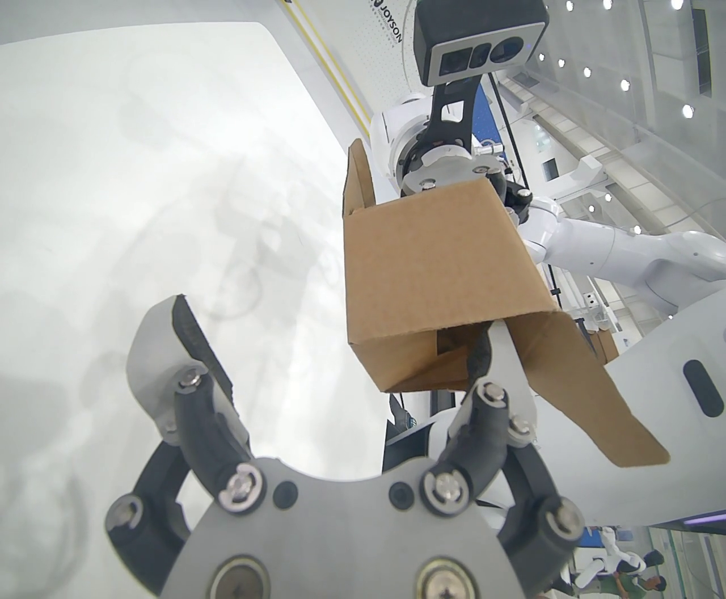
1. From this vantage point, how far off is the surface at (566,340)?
I'd say 9.9 cm.
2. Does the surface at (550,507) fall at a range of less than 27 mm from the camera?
no
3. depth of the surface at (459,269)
Depth: 10.9 cm.
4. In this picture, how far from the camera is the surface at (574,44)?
About 404.5 cm.
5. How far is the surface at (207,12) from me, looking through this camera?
That's 128.6 cm.
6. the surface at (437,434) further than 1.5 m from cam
no
